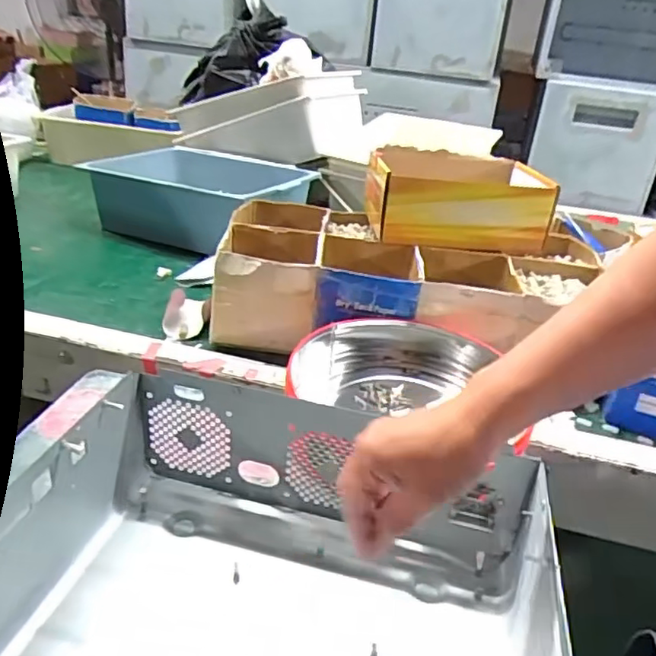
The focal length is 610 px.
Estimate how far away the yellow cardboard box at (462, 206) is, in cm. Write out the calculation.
Edges: (365, 192), (555, 209)
True size ~ 27.2 cm
Size in pixels = sqrt((555 - 365)**2 + (209 - 192)**2) = 191 px
Depth = focal length * true size / size in pixels = 610 * 27.2 / 191 = 86.9 cm
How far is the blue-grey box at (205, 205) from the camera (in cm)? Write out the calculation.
Edges: (86, 163), (305, 202)
True size ~ 42.4 cm
Size in pixels = sqrt((305 - 86)**2 + (202 - 163)**2) = 222 px
Depth = focal length * true size / size in pixels = 610 * 42.4 / 222 = 116.5 cm
